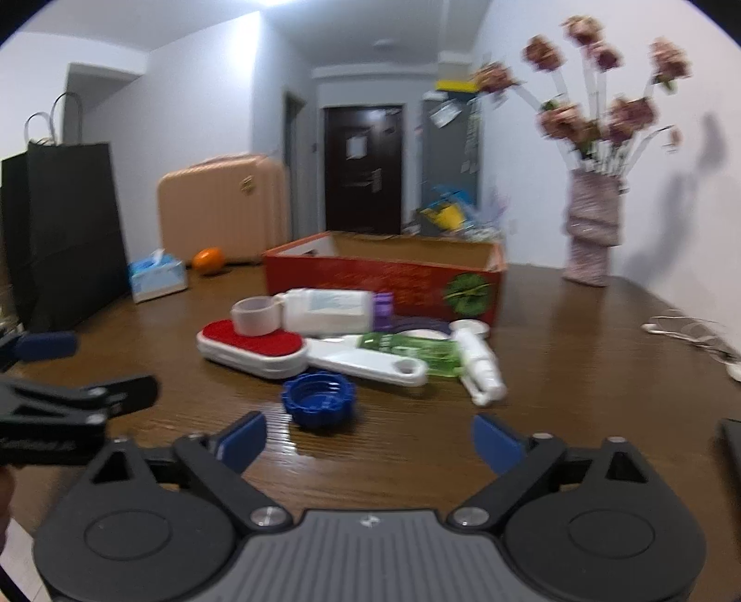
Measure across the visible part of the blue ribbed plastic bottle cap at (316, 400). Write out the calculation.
Real size ≈ 5.2 cm
Opposite edges: (282, 401), (356, 399)
Apparent size = sqrt((356 - 282)^2 + (401 - 399)^2) = 74 px
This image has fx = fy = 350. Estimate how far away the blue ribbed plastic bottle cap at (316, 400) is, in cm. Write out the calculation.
Distance = focal length * real size / apparent size = 350 * 5.2 / 74 = 24.6 cm
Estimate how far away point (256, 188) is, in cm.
61.7
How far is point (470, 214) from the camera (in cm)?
235.1
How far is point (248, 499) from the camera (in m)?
0.060
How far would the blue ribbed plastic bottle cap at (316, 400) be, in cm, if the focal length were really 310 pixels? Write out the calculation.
Distance = focal length * real size / apparent size = 310 * 5.2 / 74 = 21.8 cm
